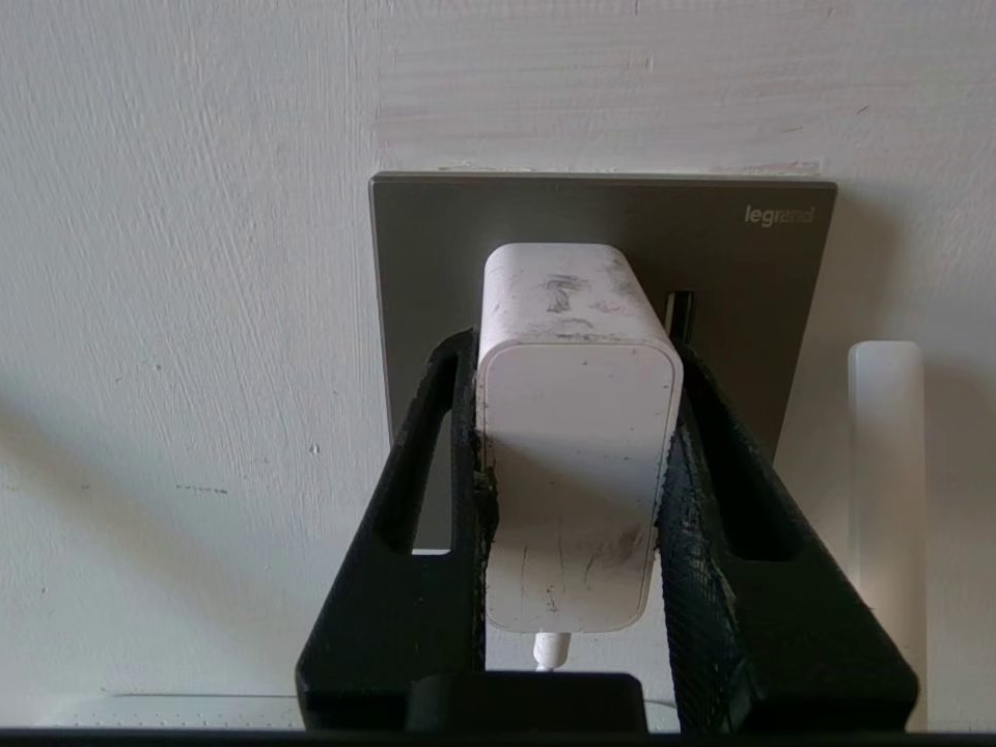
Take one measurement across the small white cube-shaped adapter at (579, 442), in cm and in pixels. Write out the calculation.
True span ≈ 7.2 cm
Edges: (579, 244), (579, 633)
Span in pixels = 633 − 244 = 389 px
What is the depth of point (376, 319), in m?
0.145
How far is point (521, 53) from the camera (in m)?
0.121
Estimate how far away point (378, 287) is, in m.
0.135
